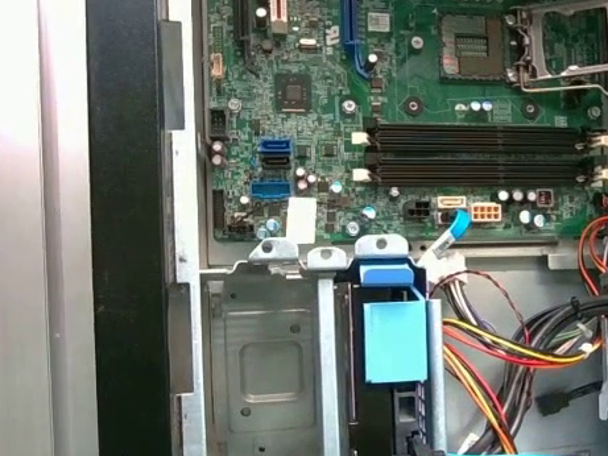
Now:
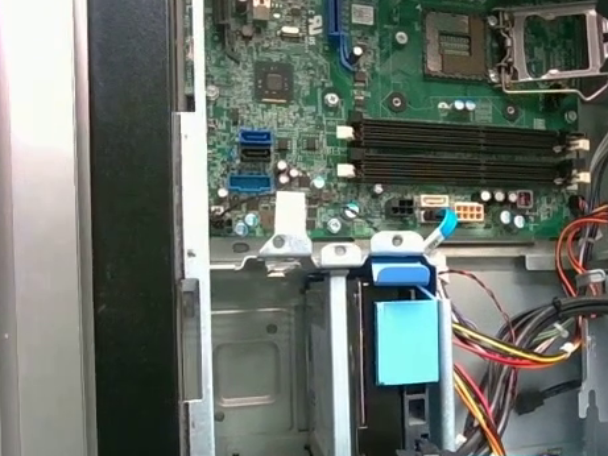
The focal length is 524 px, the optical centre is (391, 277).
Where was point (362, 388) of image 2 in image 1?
[352, 385]
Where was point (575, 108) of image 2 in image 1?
[599, 104]
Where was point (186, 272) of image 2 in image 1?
[178, 276]
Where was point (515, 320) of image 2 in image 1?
[532, 321]
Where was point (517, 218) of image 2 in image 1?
[537, 217]
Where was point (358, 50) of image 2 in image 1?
[372, 57]
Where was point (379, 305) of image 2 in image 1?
[366, 306]
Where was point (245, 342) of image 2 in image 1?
[270, 341]
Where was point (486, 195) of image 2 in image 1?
[504, 195]
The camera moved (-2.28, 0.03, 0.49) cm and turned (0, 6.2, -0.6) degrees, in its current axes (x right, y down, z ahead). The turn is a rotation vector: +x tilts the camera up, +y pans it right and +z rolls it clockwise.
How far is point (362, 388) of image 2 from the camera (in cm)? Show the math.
In image 1: (352, 385)
Lens distortion: small
Corrected for the turn = (352, 385) rotated by (0, -6.2, 0.6) degrees = (293, 386)
Parallax in x = 293 − 362 = -69 px
Pixels from centre = 293 − 391 = -98 px
Depth = (focal length × move right − pixels from centre × move ahead) / parallax = (524 × (-2.28) − (-98) × 0.49) / (-69) = (-1194.72 − (-48.02)) / (-69) = -1146.7 / (-69) = 16.6 cm
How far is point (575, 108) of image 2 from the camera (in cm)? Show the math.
In image 1: (599, 104)
Lens distortion: small
Corrected for the turn = (599, 104) rotated by (0, -6.2, 0.6) degrees = (538, 112)
Parallax in x = 538 − 575 = -37 px
Pixels from centre = 538 − 391 = 147 px
Depth = (focal length × move right − pixels from centre × move ahead) / parallax = (524 × (-2.28) − 147 × 0.49) / (-37) = (-1194.72 − 72.03) / (-37) = -1266.75 / (-37) = 34.2 cm
